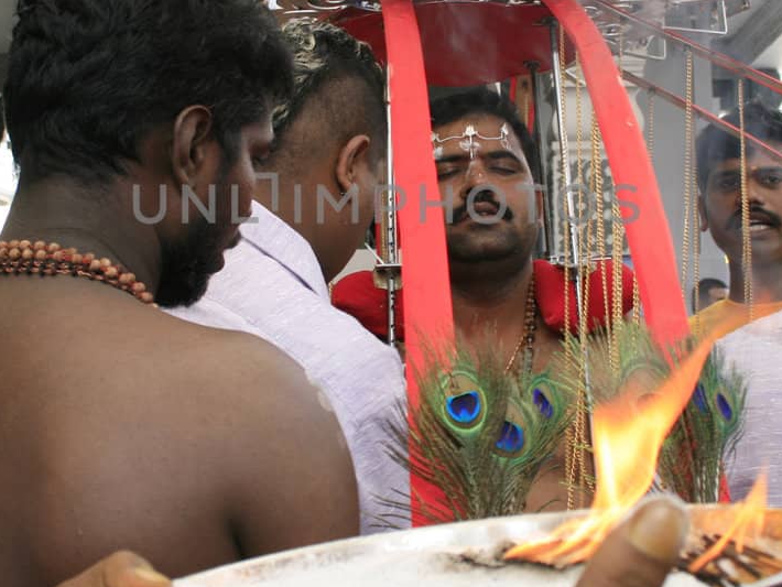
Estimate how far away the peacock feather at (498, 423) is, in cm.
151.6
